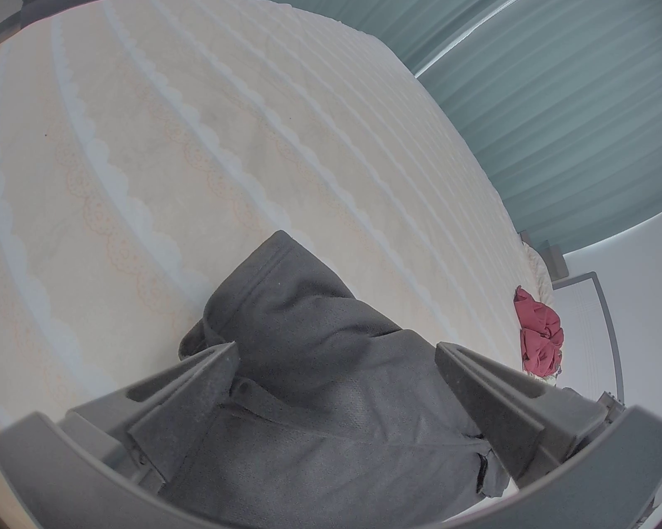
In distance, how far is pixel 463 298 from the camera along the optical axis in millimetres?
315

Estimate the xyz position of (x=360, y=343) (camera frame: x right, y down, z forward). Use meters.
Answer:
(0.023, 0.061, 0.162)

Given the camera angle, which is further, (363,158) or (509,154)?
(509,154)

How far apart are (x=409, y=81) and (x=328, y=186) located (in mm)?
894

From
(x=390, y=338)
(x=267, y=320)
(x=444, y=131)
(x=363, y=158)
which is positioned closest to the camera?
(x=267, y=320)

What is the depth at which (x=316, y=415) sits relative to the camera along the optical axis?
0.409ft

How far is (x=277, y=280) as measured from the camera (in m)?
0.143

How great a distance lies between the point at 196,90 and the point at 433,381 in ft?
1.208

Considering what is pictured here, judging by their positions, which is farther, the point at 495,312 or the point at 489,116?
the point at 489,116

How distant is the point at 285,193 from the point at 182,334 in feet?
0.414

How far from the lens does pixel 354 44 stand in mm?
462

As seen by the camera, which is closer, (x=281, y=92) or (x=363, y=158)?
(x=281, y=92)

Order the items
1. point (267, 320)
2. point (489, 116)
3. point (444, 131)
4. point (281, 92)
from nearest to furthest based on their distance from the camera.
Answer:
point (267, 320) → point (281, 92) → point (444, 131) → point (489, 116)

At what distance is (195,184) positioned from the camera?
0.128 meters

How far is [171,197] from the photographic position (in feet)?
0.381

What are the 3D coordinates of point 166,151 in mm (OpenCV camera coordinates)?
(-118, -77, 118)

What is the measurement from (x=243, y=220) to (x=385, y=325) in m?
0.142

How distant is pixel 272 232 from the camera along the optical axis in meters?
0.155

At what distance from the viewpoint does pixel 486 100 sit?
90.0cm

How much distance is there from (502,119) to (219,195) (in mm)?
1623

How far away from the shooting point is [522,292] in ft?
1.928

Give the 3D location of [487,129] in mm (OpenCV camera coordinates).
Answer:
(1004, -840, 1019)

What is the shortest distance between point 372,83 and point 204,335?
0.566m
